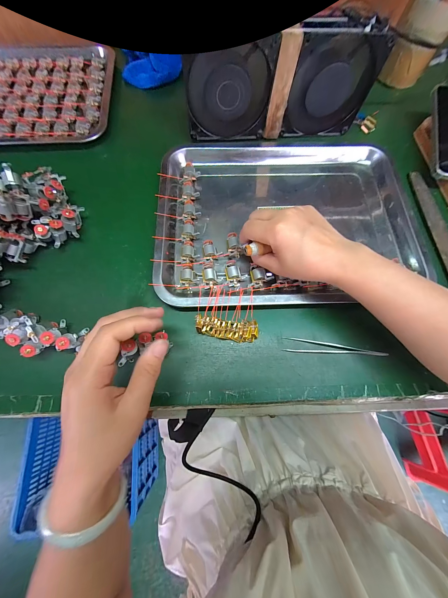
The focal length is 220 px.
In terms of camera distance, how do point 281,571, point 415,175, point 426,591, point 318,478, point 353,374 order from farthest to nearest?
point 415,175 → point 318,478 → point 353,374 → point 281,571 → point 426,591

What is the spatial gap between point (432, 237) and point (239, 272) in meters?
0.28

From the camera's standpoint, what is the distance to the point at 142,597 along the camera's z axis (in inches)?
29.00

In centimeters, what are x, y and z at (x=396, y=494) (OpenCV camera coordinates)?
(22.6, 25.5, 28.6)

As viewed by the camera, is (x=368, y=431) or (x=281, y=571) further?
(x=368, y=431)

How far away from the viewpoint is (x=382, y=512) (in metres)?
0.22

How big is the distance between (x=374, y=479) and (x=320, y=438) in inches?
3.22

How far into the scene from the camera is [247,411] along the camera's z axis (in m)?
0.27

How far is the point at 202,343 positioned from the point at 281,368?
3.77 inches

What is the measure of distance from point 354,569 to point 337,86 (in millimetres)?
526

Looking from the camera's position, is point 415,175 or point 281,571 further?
point 415,175

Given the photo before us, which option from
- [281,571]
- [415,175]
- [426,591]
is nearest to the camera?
[426,591]

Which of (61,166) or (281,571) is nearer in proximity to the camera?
(281,571)

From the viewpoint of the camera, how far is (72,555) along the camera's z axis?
198 mm

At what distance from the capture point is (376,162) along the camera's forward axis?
1.116 ft

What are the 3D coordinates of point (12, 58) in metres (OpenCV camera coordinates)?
(-0.397, -0.451, 0.410)

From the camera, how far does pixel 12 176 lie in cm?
24.7

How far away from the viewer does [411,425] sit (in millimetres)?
807

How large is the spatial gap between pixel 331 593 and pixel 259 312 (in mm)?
223

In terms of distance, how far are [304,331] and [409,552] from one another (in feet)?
0.60

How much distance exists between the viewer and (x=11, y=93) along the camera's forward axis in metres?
0.38

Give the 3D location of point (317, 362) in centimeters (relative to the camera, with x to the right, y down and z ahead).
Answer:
(10.8, 7.4, 25.4)

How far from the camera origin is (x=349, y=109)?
1.136 feet
